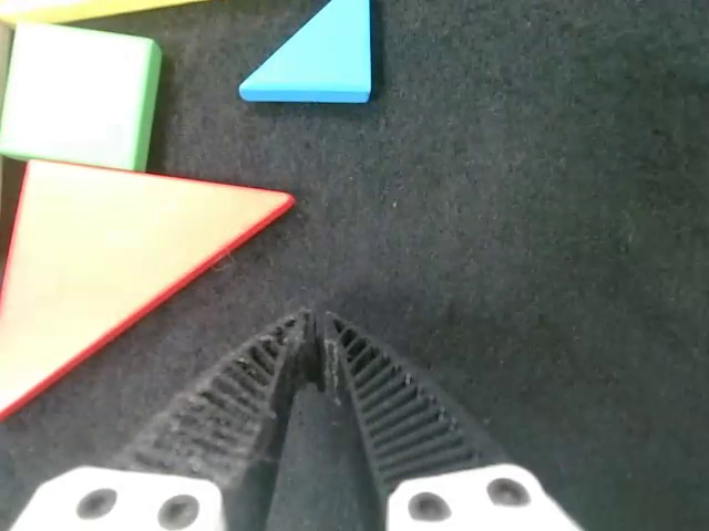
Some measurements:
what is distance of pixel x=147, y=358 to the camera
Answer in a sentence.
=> Pixel x=147, y=358 is at a depth of 13.3 cm.
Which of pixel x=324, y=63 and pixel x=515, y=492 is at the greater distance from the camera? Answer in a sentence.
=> In terms of distance to the camera, between pixel x=324, y=63 and pixel x=515, y=492 the larger belongs to pixel x=324, y=63.
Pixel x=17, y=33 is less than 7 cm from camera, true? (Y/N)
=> N.
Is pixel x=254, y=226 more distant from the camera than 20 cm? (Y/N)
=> N.
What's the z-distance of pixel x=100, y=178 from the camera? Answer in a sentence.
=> The range from the camera to pixel x=100, y=178 is 12.7 cm.
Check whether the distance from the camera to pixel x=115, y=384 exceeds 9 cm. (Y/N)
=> Y.
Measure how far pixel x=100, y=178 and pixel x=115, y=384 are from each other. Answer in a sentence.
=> Pixel x=115, y=384 lies at a distance from pixel x=100, y=178 of about 5.3 cm.
